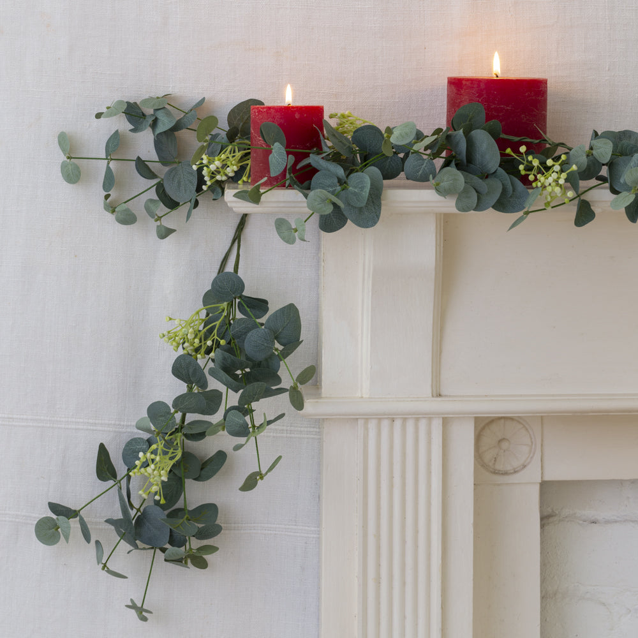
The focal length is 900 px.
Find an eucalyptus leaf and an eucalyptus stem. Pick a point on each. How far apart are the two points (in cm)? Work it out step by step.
Eucalyptus leaf: pixel (483, 151), depth ≈ 83.8 cm
Eucalyptus stem: pixel (149, 576), depth ≈ 97.4 cm
Difference in the image plane ≈ 54.8 cm
Depth difference = 97.4 − 83.8 = 13.6 cm
Distance = √(difference in the image plane² + depth difference²) = √(54.8² + 13.6²) = 56.5 cm
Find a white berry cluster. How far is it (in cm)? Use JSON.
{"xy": [547, 176], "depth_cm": 84.6}
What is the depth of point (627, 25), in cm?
97.5
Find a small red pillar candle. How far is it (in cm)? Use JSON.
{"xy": [504, 104], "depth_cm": 85.8}
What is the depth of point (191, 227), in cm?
97.5
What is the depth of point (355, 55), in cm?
96.0
